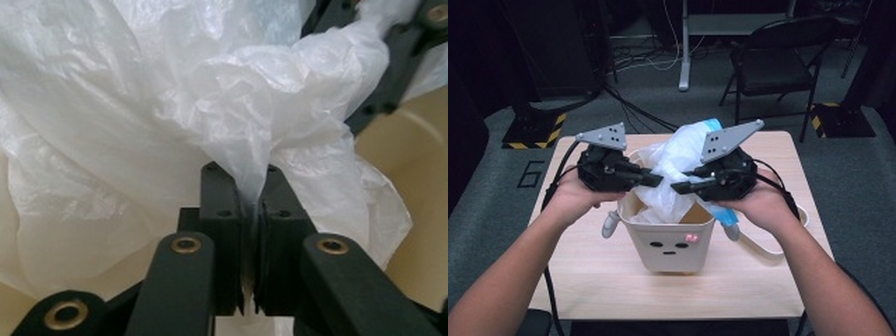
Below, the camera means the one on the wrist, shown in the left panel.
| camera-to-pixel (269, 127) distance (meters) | 0.096 |
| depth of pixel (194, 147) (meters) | 0.100 |
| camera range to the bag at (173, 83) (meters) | 0.095 |
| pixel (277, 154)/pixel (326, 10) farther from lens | pixel (326, 10) |
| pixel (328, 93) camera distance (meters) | 0.101 |
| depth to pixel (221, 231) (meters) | 0.078 |
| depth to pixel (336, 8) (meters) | 0.143 |
